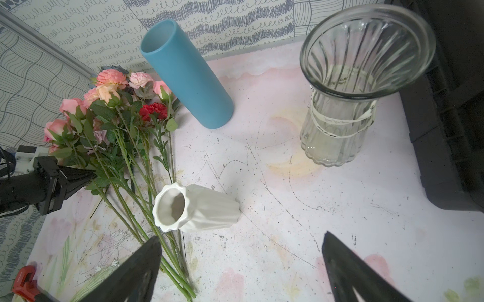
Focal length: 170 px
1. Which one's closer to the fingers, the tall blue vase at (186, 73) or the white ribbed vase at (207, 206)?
the white ribbed vase
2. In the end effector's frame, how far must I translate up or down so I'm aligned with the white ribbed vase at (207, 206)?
down: 0.079 m
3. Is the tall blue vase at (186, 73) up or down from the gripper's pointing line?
up
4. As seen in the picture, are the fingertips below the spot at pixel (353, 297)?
no
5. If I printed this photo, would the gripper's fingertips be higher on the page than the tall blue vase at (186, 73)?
no
